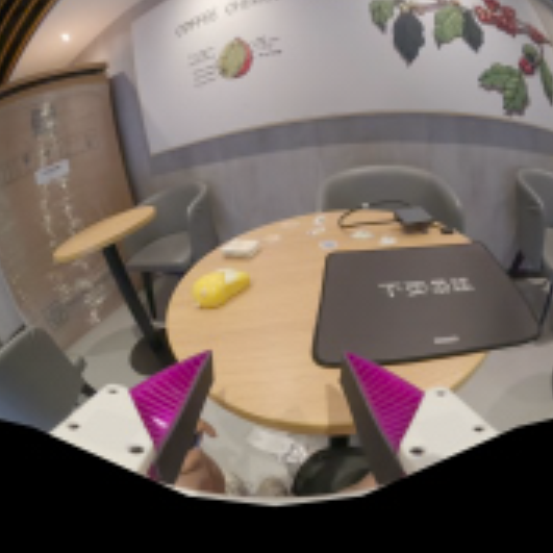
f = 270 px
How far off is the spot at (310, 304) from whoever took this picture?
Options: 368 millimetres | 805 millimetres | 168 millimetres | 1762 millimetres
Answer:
368 millimetres
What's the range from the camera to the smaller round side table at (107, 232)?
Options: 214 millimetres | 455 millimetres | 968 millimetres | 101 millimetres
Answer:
968 millimetres
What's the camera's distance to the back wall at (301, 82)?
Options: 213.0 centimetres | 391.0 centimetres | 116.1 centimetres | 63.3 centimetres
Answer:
116.1 centimetres
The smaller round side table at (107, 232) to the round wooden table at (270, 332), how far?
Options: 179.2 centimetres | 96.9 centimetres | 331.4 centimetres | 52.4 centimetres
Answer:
96.9 centimetres
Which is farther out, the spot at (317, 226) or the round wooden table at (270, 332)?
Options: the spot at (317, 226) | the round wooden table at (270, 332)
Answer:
the spot at (317, 226)
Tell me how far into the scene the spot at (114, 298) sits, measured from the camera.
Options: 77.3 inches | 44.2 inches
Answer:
77.3 inches
